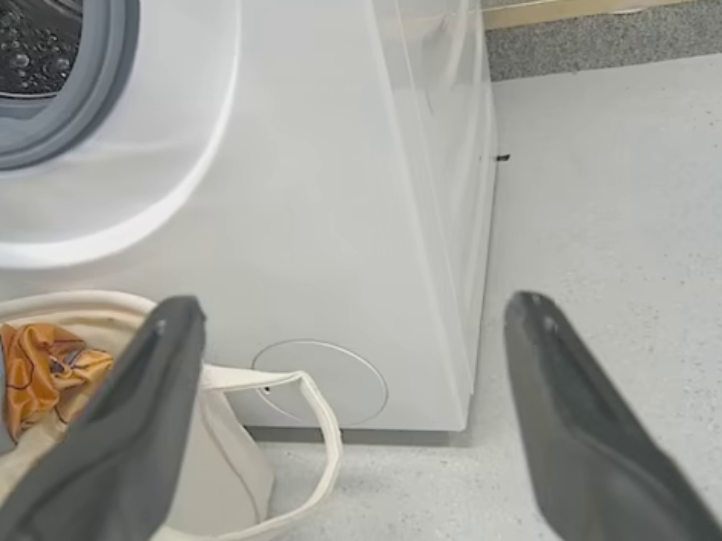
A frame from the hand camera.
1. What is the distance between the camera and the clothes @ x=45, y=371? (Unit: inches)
20.2 inches.
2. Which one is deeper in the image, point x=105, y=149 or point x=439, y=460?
Point x=439, y=460.
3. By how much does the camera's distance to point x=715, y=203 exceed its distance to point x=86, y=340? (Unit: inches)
8.5 inches.
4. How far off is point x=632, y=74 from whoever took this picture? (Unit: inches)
40.4 inches.
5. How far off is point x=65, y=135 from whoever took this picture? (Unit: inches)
20.3 inches.
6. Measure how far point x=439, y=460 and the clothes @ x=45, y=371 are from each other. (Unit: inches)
12.5 inches.
